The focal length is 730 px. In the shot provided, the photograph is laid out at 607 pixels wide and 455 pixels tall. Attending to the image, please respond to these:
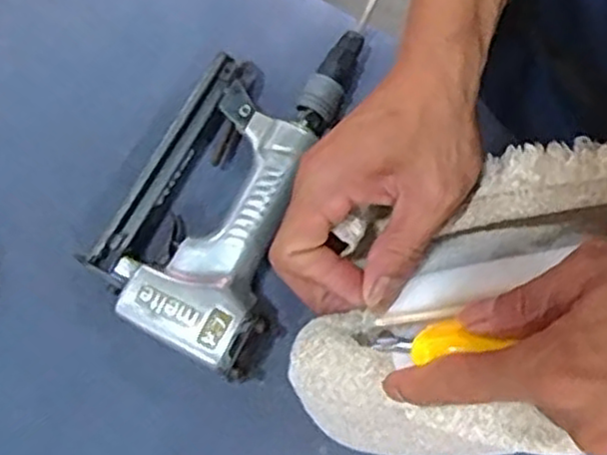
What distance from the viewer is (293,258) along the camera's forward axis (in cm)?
33.1

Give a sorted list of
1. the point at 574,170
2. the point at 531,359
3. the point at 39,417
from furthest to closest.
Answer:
the point at 39,417 > the point at 574,170 > the point at 531,359

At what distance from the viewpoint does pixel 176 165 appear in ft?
1.71

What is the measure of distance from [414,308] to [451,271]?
2.4cm

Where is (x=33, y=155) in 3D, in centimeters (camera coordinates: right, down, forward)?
(-19.2, -5.3, 53.9)

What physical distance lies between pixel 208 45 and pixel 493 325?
35.6cm

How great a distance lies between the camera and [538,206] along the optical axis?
0.33 meters

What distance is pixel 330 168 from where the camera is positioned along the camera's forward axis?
0.32 meters

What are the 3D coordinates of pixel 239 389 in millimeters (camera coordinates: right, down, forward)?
(-42, 108, 506)

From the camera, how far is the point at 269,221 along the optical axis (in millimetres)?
497

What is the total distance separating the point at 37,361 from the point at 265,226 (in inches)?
7.02

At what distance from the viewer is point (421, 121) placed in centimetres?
32.1

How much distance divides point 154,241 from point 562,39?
11.84 inches

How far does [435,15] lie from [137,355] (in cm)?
31.3

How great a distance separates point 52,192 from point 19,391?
0.447 ft

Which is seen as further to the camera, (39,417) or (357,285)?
(39,417)

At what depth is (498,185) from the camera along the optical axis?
1.102ft

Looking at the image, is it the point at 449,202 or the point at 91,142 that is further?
the point at 91,142

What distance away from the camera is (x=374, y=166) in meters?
0.32

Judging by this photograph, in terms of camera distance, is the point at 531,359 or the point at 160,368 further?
the point at 160,368

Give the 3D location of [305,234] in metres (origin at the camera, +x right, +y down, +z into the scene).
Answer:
(0.002, 0.003, 0.328)

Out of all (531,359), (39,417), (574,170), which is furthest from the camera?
(39,417)

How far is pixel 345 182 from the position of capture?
32.1 cm
